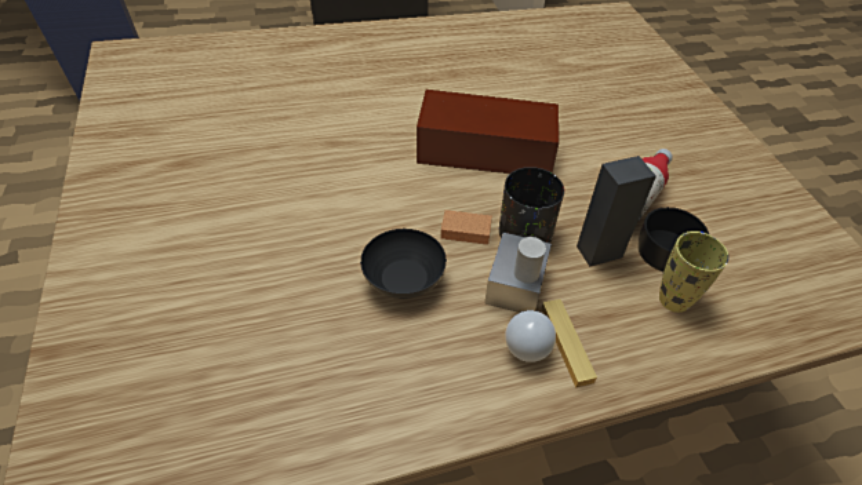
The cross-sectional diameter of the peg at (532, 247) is 0.04 meters.
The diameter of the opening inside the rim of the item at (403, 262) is 0.12 meters.
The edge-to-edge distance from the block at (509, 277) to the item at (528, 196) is 0.02 meters.
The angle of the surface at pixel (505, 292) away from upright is 1 degree.
